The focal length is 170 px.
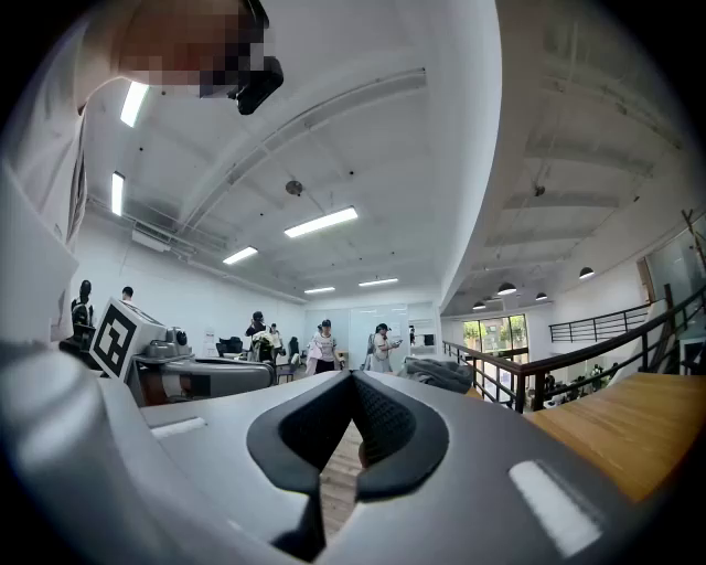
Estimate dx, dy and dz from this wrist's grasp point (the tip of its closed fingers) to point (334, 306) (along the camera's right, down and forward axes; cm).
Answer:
(-76.6, 74.2, 635.4)

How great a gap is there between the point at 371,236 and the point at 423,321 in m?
3.652

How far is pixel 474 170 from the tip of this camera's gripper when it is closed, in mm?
1612

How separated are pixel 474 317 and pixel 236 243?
8.768 meters

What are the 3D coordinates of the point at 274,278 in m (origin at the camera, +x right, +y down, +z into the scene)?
(-2.727, -0.249, 5.334)

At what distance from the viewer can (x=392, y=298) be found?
233.42 inches

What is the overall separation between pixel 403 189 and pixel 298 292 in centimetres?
501.4

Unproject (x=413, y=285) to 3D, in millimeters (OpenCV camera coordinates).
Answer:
(2103, -25, 5803)

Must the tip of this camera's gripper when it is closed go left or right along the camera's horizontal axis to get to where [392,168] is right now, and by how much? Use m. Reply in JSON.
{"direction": "right", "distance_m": 0.587}

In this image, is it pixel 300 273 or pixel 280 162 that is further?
pixel 300 273

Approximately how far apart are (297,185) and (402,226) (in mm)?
2659

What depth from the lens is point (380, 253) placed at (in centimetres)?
487.0

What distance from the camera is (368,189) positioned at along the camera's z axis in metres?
2.657

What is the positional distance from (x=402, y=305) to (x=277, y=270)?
4.576 m

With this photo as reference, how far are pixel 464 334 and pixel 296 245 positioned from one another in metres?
7.253

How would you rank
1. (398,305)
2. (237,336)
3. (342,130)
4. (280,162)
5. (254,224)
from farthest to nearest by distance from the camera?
(398,305), (237,336), (254,224), (280,162), (342,130)

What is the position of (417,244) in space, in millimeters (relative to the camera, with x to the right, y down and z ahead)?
(1733, -1145, 4360)

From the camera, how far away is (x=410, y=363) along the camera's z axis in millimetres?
492

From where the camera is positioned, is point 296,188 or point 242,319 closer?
point 296,188

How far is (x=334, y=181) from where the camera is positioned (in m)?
2.476

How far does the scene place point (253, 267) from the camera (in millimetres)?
4711

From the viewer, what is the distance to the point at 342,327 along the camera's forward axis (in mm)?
6082

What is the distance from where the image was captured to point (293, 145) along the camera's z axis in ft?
5.912

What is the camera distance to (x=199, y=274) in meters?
3.554

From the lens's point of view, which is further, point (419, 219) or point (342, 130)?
point (419, 219)

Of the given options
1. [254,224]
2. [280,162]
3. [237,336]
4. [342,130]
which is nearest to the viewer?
[342,130]

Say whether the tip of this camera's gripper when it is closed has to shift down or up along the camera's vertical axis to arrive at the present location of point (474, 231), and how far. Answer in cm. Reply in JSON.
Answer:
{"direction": "up", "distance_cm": 57.4}
